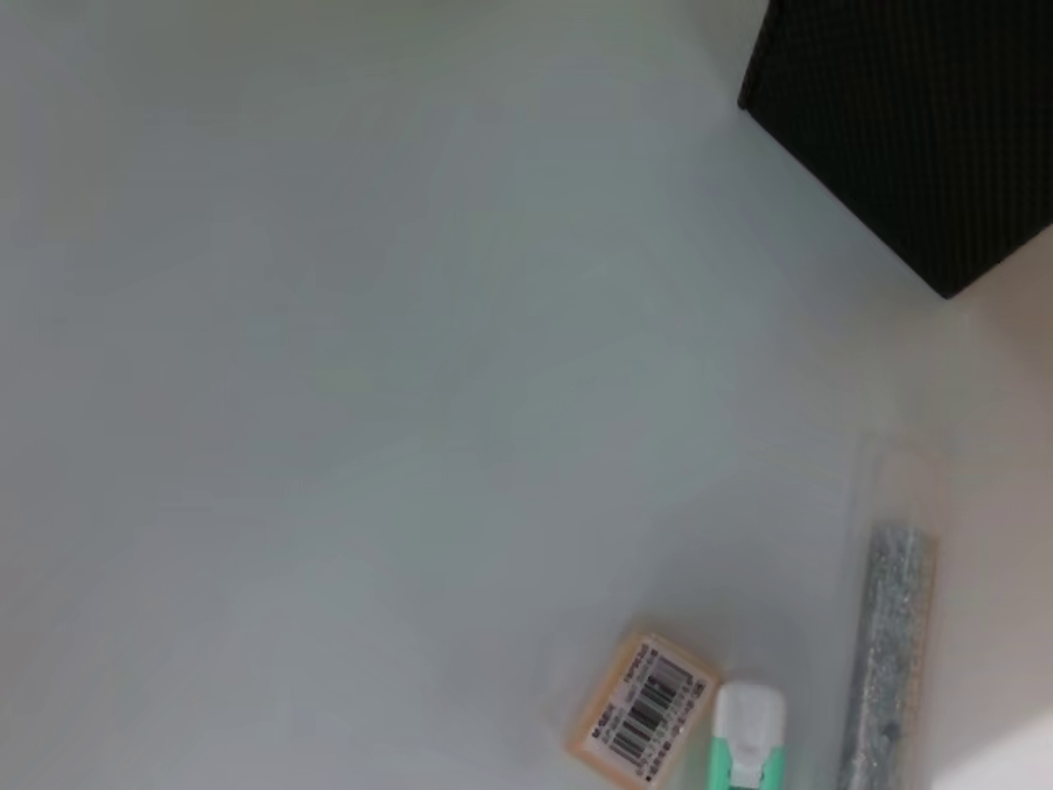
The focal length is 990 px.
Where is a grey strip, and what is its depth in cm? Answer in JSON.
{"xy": [889, 660], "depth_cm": 21.9}
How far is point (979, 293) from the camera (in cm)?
24.0
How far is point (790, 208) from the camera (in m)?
0.24
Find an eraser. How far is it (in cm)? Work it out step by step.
Location: (645, 721)
Edges: (599, 686), (685, 737)
Size in pixels = √((685 − 599)² + (737 − 686)²) = 100 px
True size ≈ 2.1 cm
Depth = focal length × true size ÷ size in pixels = 990 × 2.1 ÷ 100 = 20.8 cm
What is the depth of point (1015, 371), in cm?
23.6
